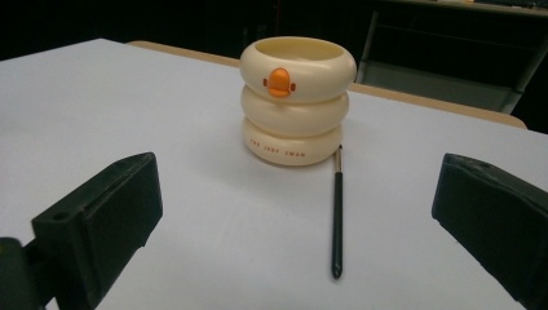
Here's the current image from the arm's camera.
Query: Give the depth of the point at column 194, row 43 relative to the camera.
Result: 1.513 m
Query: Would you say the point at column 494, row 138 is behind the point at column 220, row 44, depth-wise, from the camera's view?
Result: no
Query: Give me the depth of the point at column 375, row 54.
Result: 1.557 m
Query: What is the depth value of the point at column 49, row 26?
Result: 1.111 m
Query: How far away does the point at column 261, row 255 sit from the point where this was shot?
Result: 0.188 m
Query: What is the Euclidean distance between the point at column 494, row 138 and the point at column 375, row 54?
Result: 1.372 m
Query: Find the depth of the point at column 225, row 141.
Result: 0.298 m
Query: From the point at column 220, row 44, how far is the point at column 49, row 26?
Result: 0.734 m
